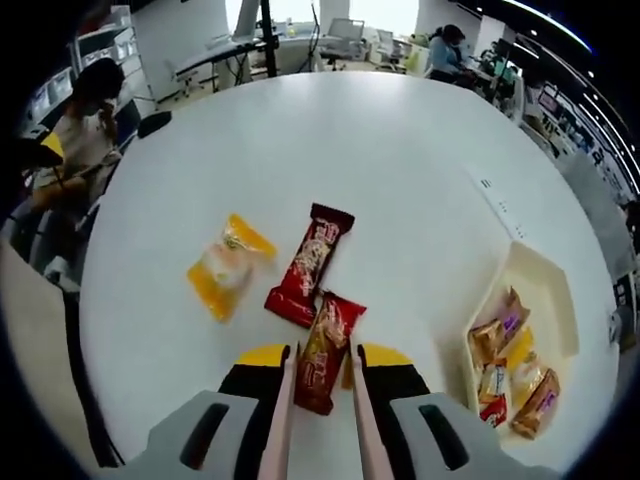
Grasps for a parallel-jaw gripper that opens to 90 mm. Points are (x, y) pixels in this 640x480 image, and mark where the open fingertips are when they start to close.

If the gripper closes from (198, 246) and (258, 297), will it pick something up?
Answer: Yes

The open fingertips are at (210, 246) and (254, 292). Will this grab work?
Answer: Yes

